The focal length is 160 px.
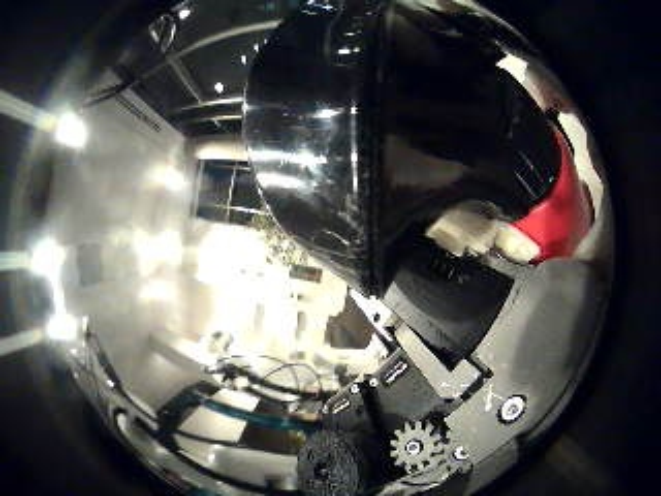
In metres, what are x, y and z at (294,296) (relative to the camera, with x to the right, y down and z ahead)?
(-0.804, 1.243, 3.561)

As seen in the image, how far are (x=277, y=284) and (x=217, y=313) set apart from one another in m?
1.843

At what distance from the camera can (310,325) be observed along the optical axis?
3603 millimetres

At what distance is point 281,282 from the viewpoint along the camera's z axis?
3517 mm

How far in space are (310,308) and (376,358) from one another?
11.088ft

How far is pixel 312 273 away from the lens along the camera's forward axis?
3.626m

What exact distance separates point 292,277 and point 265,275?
634mm

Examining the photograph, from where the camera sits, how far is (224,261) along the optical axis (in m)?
3.320

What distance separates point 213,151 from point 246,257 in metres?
2.502

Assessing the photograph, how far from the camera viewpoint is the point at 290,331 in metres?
3.527

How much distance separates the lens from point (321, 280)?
144.03 inches

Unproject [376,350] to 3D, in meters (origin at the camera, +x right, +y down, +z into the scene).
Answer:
(0.185, 0.404, 0.509)

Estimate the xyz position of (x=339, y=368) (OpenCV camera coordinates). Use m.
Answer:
(0.040, 0.431, 0.450)

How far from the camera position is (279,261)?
261.1cm

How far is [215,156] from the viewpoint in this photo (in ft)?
8.651

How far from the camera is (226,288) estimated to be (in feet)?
10.898
